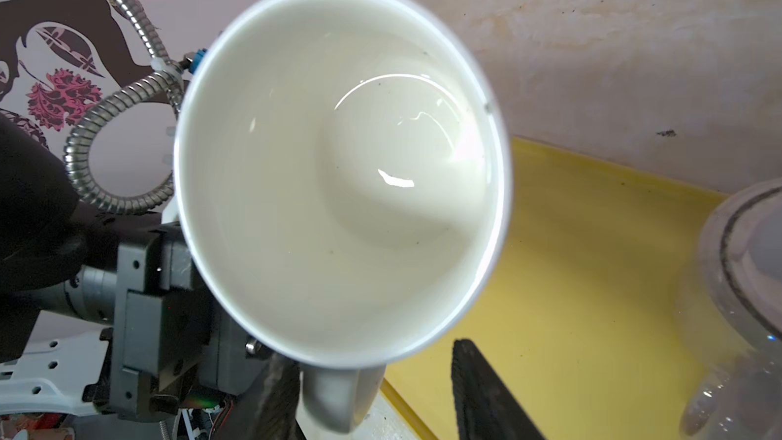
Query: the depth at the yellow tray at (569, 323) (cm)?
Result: The yellow tray at (569, 323) has a depth from the camera of 26.0 centimeters.
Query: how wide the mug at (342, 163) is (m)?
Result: The mug at (342, 163) is roughly 0.079 meters across.
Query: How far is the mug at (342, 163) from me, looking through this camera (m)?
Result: From the lens, the mug at (342, 163) is about 0.123 meters away.
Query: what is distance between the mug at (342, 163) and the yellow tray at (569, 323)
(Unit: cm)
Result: Between the mug at (342, 163) and the yellow tray at (569, 323), the distance is 24.5 centimeters.
